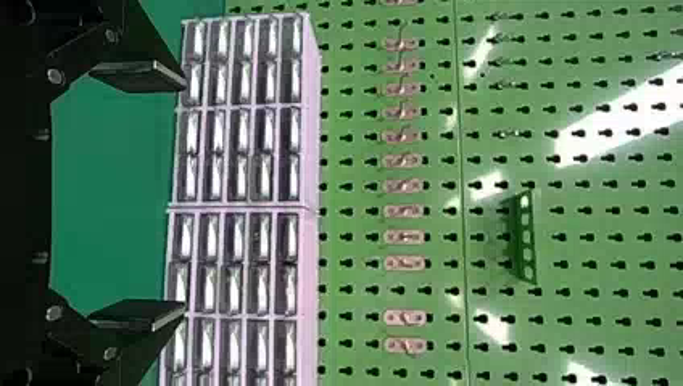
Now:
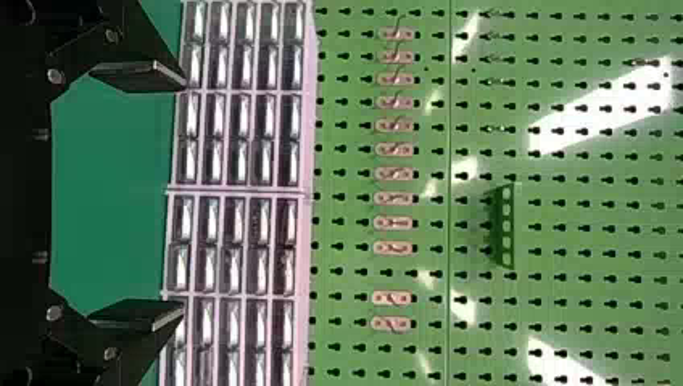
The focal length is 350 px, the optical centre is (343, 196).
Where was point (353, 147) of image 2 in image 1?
[359, 159]
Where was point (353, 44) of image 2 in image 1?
[356, 56]
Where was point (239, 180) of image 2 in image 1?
[239, 196]
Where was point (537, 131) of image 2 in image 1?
[555, 134]
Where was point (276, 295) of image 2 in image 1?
[278, 314]
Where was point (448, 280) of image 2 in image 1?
[466, 297]
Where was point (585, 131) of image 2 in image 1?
[609, 132]
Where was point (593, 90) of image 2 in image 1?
[615, 89]
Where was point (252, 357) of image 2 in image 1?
[253, 382]
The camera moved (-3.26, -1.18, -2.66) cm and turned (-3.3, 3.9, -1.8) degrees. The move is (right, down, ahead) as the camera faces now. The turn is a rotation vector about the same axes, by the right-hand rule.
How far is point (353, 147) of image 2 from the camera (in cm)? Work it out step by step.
In image 1: (359, 159)
Lens distortion: small
Corrected for the turn = (359, 159) rotated by (3.3, -3.9, 1.8) degrees = (337, 139)
Shift in x = 337 - 353 = -16 px
Pixels from centre = 337 - 343 = -6 px
Depth = (focal length · move right - pixels from centre · move ahead) / shift = (350 · (-3.26) - (-6) · (-2.66)) / (-16) = (-1141 - 15.96) / (-16) = -1156.96 / (-16) = 72.3 cm
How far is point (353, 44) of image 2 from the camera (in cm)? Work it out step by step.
In image 1: (356, 56)
Lens distortion: small
Corrected for the turn = (356, 56) rotated by (3.3, -3.9, 1.8) degrees = (337, 32)
Shift in x = 337 - 353 = -16 px
Pixels from centre = 337 - 343 = -6 px
Depth = (focal length · move right - pixels from centre · move ahead) / shift = (350 · (-3.26) - (-6) · (-2.66)) / (-16) = (-1141 - 15.96) / (-16) = -1156.96 / (-16) = 72.3 cm
